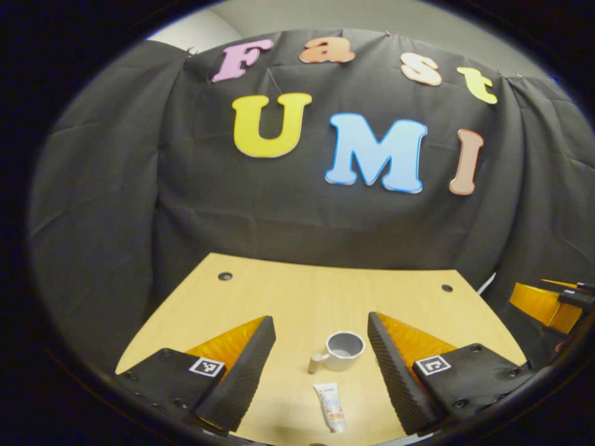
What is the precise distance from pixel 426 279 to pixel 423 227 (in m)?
0.28

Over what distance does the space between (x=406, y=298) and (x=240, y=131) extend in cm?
105.3

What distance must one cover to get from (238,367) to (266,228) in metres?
0.83

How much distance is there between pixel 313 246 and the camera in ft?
2.92

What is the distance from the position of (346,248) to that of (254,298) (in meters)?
0.47

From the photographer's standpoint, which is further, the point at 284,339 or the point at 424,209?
the point at 424,209

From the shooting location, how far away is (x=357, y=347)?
0.36 metres

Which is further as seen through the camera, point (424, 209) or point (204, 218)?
point (204, 218)

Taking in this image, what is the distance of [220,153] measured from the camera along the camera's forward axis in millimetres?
818

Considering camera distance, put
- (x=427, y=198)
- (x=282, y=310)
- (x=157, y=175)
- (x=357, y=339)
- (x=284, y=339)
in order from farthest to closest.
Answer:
1. (x=157, y=175)
2. (x=427, y=198)
3. (x=282, y=310)
4. (x=284, y=339)
5. (x=357, y=339)

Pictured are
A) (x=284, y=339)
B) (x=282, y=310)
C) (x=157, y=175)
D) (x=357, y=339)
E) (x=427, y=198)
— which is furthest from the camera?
(x=157, y=175)

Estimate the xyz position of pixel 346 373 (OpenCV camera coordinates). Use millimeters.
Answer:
(106, 428, 345)

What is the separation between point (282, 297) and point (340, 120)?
803 millimetres

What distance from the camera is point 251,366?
8.7 centimetres

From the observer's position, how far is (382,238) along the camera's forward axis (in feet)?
2.69

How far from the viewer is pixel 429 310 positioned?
0.54 meters

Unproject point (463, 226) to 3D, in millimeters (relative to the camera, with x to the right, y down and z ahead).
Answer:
(802, 14, 714)

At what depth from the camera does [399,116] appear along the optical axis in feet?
2.06

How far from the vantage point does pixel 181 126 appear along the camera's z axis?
78.6 cm

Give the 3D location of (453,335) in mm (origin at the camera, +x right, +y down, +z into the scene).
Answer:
(490, 421, 389)

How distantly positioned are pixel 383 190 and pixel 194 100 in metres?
1.07

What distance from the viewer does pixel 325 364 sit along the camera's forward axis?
35.3cm
